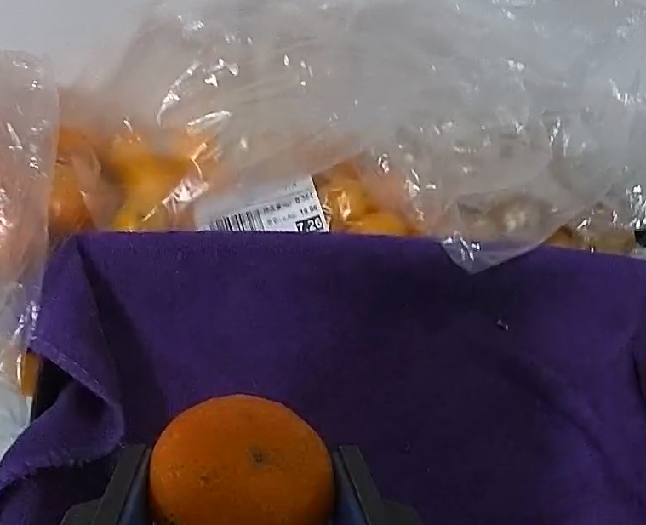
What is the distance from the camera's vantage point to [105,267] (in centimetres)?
19.6

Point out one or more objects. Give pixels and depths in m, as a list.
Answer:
- purple towel [420,350]: 0.232 m

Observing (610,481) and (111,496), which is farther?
(610,481)

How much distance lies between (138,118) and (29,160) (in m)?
0.051

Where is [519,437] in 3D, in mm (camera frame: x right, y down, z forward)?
(89, 74, 210)

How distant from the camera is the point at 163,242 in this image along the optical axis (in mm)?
204

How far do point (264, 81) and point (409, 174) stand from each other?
8.2cm

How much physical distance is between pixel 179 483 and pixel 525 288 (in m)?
0.212

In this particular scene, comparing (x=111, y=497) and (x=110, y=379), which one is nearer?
(x=111, y=497)

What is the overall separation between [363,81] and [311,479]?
0.671 ft

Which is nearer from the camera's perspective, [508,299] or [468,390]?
[468,390]

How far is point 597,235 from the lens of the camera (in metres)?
0.269

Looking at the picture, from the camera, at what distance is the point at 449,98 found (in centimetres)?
26.5

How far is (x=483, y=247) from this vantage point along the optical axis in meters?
0.237

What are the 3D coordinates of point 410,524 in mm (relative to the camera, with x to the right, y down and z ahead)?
(17, 46, 85)

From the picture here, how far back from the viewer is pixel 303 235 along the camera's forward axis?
0.727ft

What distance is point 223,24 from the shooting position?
9.07 inches

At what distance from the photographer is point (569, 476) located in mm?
201
